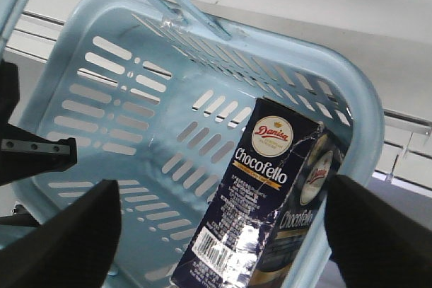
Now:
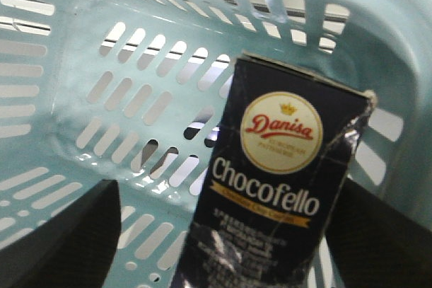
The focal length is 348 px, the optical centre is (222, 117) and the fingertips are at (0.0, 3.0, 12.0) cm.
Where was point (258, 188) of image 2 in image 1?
[255, 163]
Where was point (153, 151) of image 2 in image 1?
[212, 183]
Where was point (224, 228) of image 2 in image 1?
[235, 185]
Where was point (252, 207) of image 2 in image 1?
[250, 173]
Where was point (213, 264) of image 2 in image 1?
[226, 207]
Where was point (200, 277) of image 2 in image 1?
[218, 214]
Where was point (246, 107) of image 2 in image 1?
[257, 121]
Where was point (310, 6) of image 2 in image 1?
[311, 81]
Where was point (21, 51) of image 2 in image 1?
[145, 98]
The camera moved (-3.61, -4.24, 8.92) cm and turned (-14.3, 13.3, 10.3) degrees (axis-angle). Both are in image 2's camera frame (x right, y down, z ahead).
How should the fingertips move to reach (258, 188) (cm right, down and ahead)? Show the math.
Match in image 1: (255, 163)
Lens distortion: small
Without the rotation = (255, 163) rotated by (14.3, -13.3, -10.3) degrees = (174, 76)
Disparity in y = 76 − 188 = -112 px
Pixels from centre = 76 − 117 = -41 px
Depth = (focal length × move down − pixels from centre × move ahead) / disparity = (348 × (-4.24) − (-41) × 8.92) / (-112) = (-1475.52 − (-365.72)) / (-112) = -1109.8 / (-112) = 9.9 cm
Right of the camera = (x − centre x) × depth / focal length = (258 − 222) × 9.9 / 348 = 1.0 cm
Down from the camera = (y − centre y) × depth / focal length = (188 − 117) × 9.9 / 348 = 2.0 cm
From the fingertips = (right, down, depth) − fingertips = (1.0, 2.0, 9.9) − (0.0, 3.0, 12.0) = (1.0, -1.0, -2.1) cm
Between the fingers? maybe
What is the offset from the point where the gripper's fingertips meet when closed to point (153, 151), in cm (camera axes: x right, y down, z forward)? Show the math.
Match in image 1: (212, 183)
Lens distortion: small
Without the rotation = (212, 183) rotated by (14.3, -13.3, -10.3) degrees = (134, 104)
Disparity in y = 104 − 151 = -47 px
Pixels from centre = 104 − 117 = -13 px
Depth = (focal length × move down − pixels from centre × move ahead) / disparity = (348 × (-4.24) − (-13) × 8.92) / (-47) = (-1475.52 − (-115.96)) / (-47) = -1359.56 / (-47) = 28.9 cm
Right of the camera = (x − centre x) × depth / focal length = (153 − 222) × 28.9 / 348 = -5.7 cm
Down from the camera = (y − centre y) × depth / focal length = (151 − 117) × 28.9 / 348 = 2.8 cm
From the fingertips = (right, down, depth) − fingertips = (-5.7, 2.8, 28.9) − (0.0, 3.0, 12.0) = (-5.7, -0.2, 16.9) cm
Between the fingers? no
